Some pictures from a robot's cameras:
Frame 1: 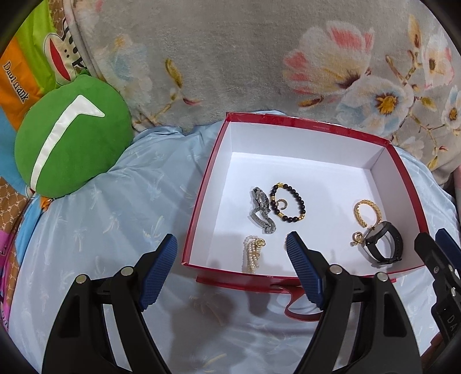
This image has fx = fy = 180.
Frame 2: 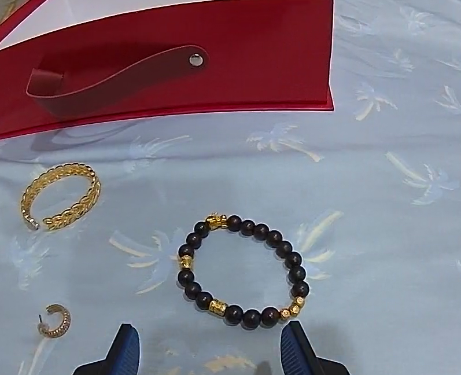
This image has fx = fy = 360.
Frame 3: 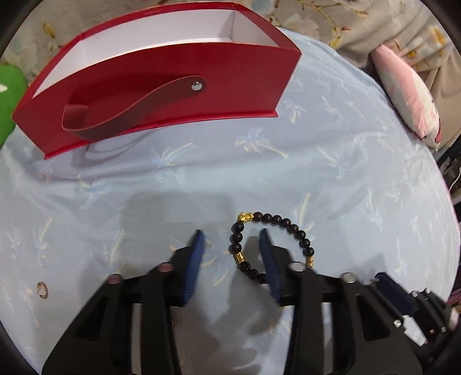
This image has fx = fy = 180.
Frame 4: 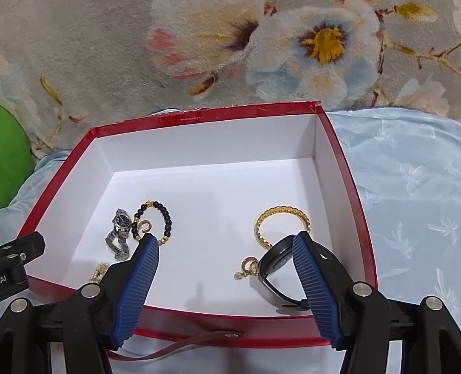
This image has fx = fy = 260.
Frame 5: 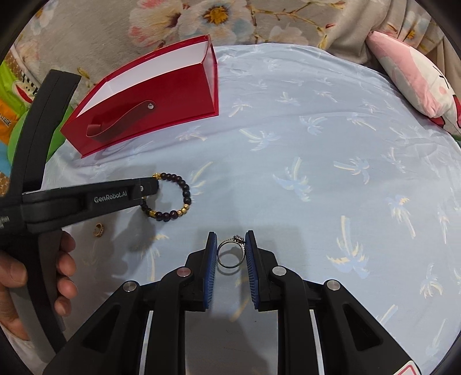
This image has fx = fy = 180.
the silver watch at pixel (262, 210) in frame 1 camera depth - 25.8 centimetres
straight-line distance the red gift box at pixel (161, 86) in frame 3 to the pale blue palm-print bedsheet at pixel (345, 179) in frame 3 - 20.9 centimetres
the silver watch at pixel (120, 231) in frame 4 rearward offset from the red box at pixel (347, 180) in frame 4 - 9.7 centimetres
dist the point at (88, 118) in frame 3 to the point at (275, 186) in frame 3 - 19.3 centimetres
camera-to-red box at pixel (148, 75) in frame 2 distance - 24.6 centimetres
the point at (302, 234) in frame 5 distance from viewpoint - 13.9 centimetres
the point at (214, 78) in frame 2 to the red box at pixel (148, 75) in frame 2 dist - 4.8 centimetres
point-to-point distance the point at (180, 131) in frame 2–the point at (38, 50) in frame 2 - 13.3 centimetres
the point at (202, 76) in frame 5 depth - 20.3 centimetres
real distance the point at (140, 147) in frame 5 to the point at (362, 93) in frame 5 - 46.0 centimetres
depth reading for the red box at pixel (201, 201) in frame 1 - 18.4 centimetres
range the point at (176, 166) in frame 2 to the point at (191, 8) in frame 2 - 10.7 centimetres
